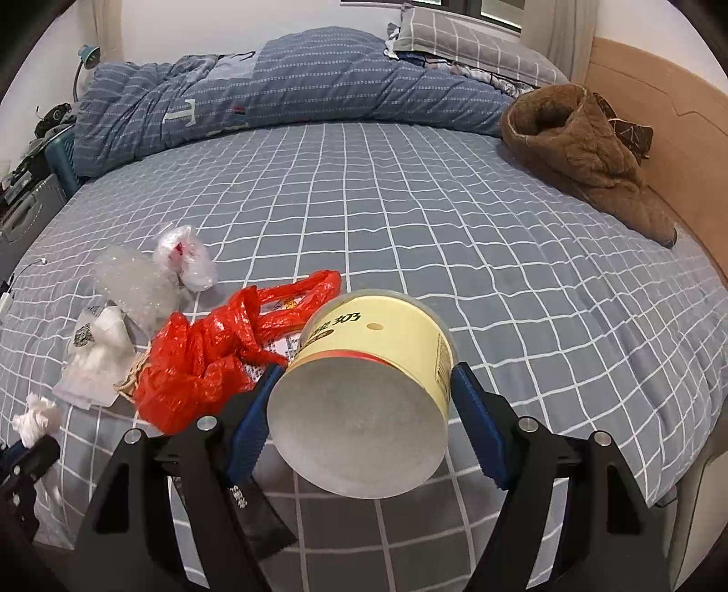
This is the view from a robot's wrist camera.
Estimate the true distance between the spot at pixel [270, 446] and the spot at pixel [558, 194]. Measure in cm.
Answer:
around 60.0 cm
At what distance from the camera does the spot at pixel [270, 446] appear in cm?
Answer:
around 15.6 cm
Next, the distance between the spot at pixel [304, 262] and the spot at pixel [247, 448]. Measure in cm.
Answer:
around 22.0 cm
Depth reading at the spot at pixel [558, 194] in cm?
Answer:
around 43.8 cm
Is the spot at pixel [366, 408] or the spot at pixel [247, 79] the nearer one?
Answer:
the spot at pixel [366, 408]
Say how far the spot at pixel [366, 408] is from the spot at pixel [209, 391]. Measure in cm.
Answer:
around 9.2 cm
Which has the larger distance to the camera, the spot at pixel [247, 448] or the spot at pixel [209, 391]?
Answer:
the spot at pixel [209, 391]
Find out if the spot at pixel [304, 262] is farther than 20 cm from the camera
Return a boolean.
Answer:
true
